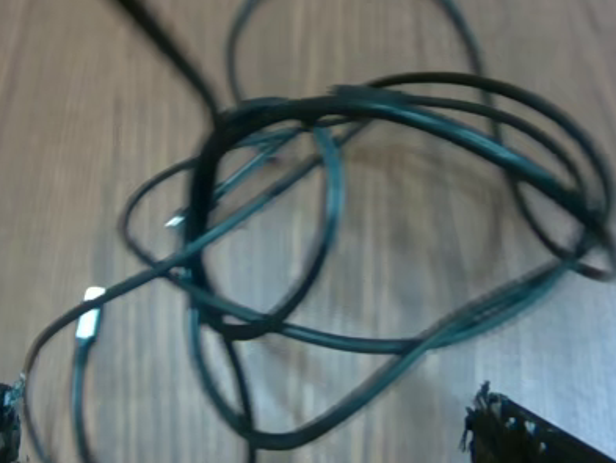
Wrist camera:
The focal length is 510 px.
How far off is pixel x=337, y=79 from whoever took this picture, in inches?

12.2 inches.

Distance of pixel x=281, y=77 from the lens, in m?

0.315 meters.

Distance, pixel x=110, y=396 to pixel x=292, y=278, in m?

0.117 meters.

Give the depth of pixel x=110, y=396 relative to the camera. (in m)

0.263 meters.

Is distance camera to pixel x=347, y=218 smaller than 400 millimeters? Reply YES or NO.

YES.

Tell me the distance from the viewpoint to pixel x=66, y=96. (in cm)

33.0 centimeters.

